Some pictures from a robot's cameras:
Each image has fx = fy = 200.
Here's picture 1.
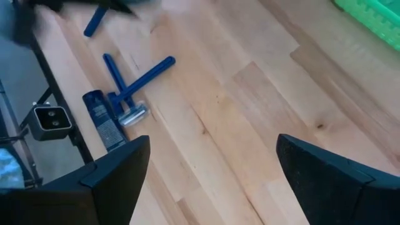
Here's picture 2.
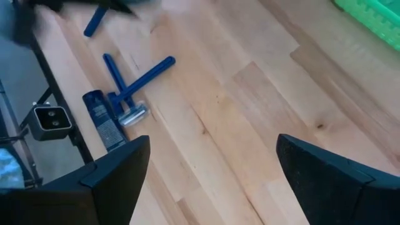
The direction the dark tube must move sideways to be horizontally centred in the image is right.
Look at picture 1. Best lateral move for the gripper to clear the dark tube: right.
